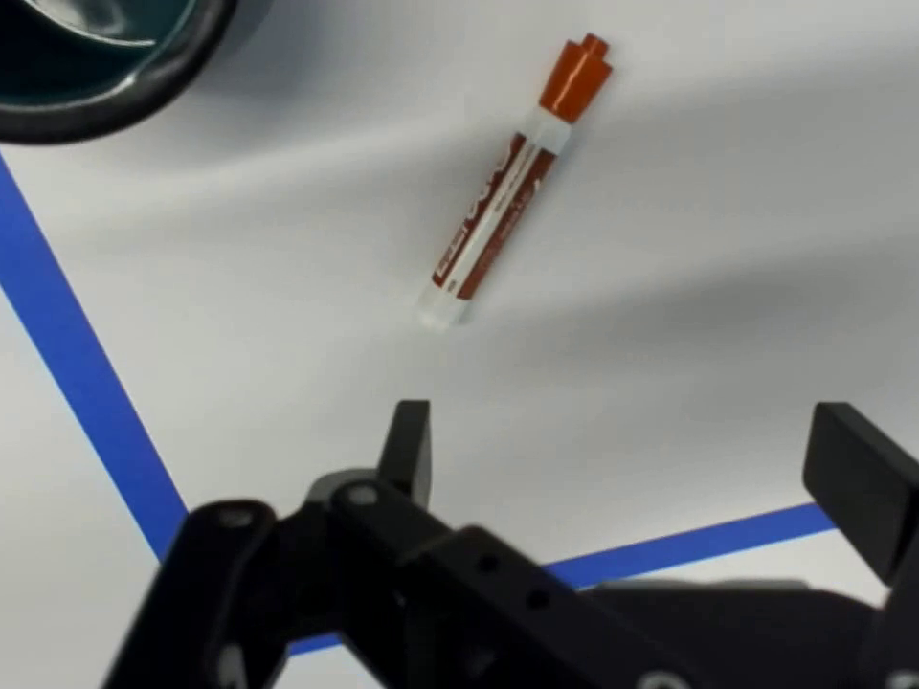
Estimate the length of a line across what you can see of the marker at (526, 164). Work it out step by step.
Real span ≈ 12.6 cm
Edge pixels: (432, 327), (600, 38)
Apparent span = √((600 − 432)² + (327 − 38)²) = 334 px
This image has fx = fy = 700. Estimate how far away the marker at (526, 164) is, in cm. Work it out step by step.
Depth = focal length × real span ÷ apparent span = 700 × 12.6 ÷ 334 = 26.4 cm
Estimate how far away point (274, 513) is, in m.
0.114
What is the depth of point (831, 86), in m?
0.265
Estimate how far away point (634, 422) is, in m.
0.328
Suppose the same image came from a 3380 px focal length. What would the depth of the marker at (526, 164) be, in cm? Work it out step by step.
Depth = focal length × real span ÷ apparent span = 3380 × 12.6 ÷ 334 = 127.5 cm
